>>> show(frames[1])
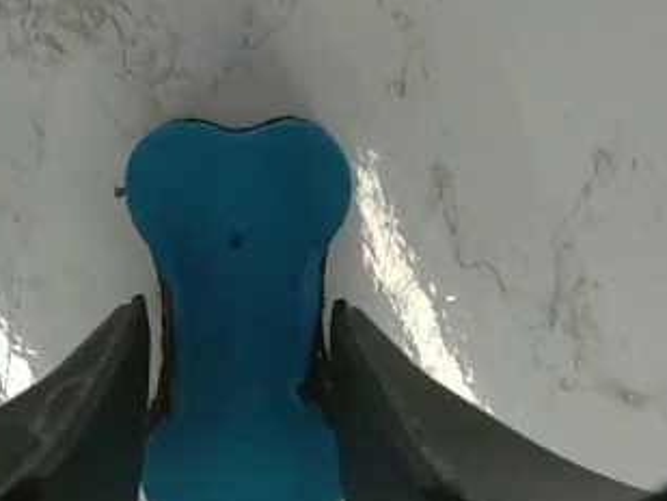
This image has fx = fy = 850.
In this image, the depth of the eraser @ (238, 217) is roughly 13.8 cm.
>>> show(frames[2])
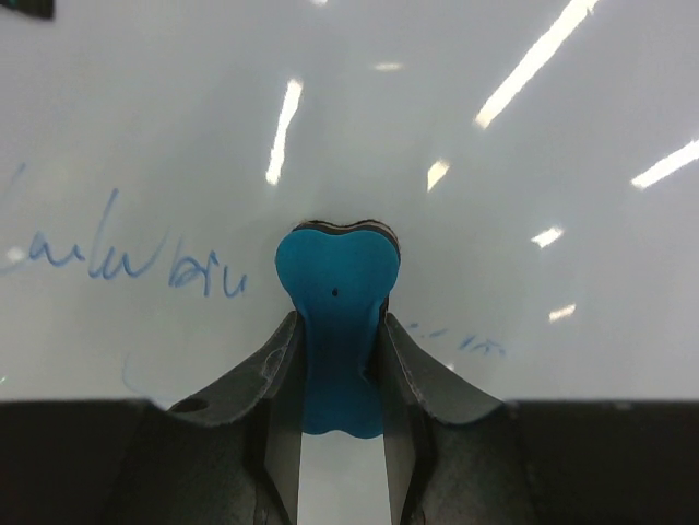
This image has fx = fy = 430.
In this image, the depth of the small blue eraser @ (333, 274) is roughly 13.1 cm.
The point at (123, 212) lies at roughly 15.8 cm from the camera.
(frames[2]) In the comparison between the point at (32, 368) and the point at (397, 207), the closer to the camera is the point at (397, 207).
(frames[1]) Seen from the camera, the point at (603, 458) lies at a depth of 18.0 cm.
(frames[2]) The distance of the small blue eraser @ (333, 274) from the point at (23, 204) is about 12.4 cm.
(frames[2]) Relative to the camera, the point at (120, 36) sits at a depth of 14.3 cm.
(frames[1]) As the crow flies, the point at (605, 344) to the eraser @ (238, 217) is 8.1 cm.
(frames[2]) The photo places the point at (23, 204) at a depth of 15.9 cm.
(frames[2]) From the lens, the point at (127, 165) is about 15.3 cm away.
